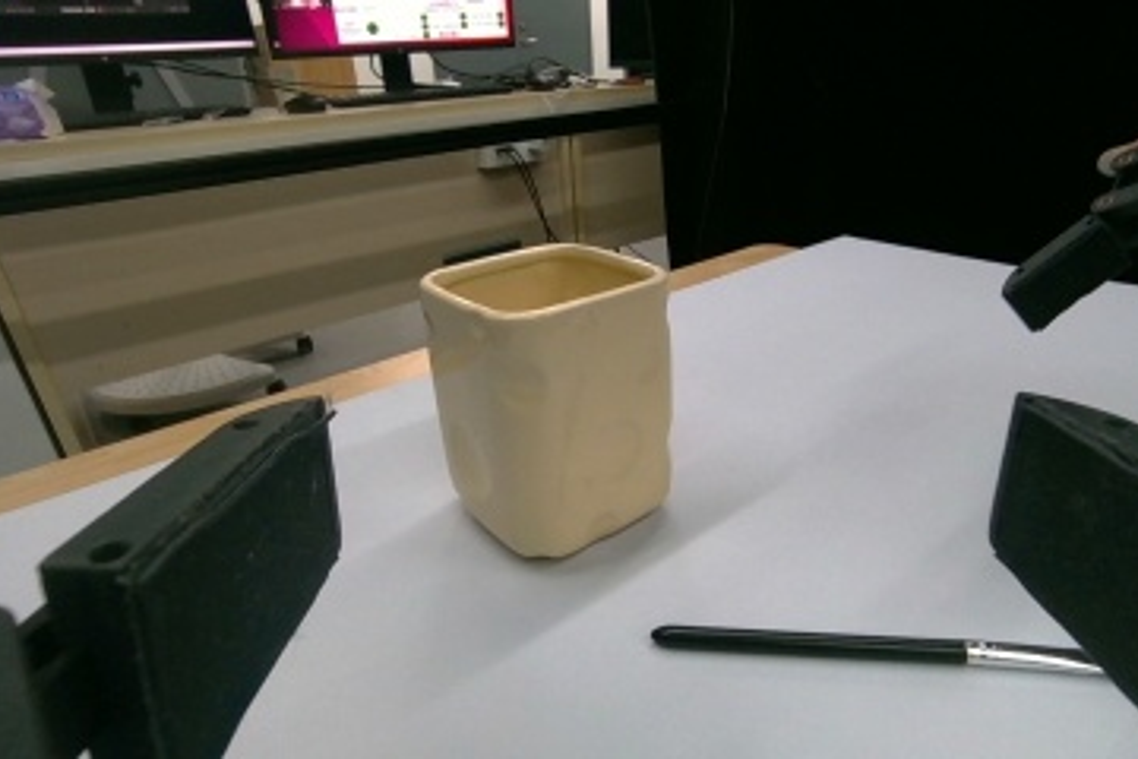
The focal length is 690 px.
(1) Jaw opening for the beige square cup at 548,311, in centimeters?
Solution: 9.3 centimeters
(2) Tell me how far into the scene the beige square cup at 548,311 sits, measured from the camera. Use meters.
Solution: 0.231 meters
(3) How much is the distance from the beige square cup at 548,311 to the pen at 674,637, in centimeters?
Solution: 12.0 centimeters
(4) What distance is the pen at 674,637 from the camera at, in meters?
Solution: 0.237 meters
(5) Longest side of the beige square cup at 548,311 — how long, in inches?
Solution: 5.3 inches
